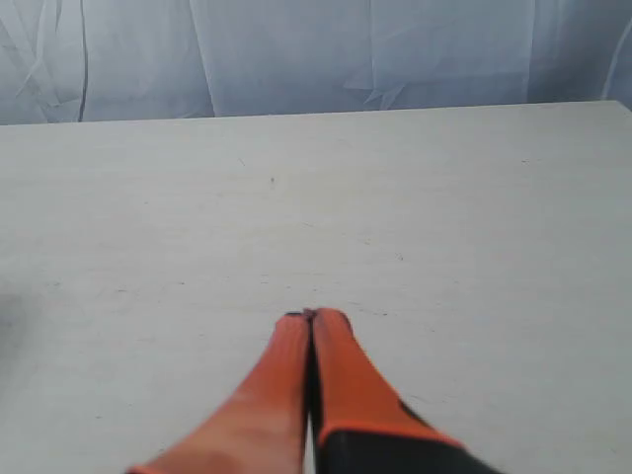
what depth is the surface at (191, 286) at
About 394 mm
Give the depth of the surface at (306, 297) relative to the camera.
About 378 mm
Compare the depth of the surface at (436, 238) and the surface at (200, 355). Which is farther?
The surface at (436, 238)
